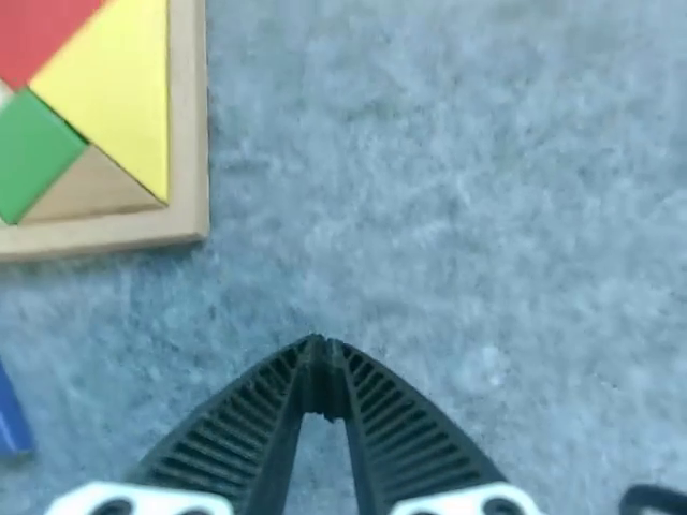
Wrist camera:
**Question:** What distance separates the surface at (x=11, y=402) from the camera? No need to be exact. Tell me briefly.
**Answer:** Looks like 15 centimetres.

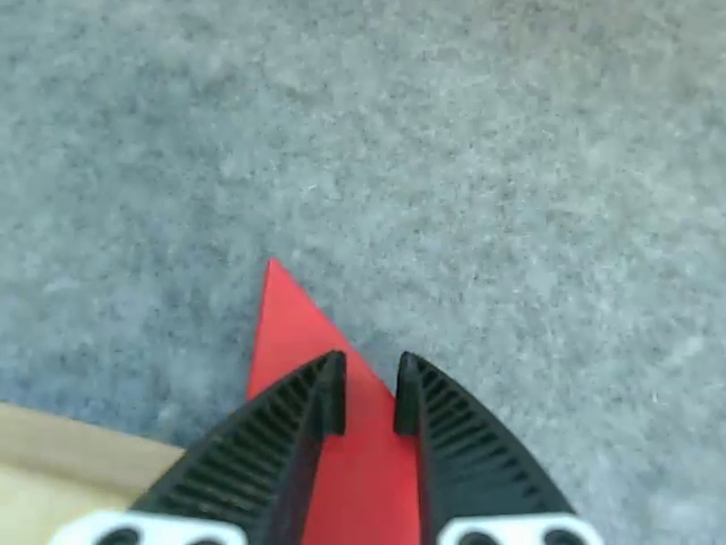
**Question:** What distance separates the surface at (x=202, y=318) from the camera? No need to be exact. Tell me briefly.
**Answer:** Looks like 13 centimetres.

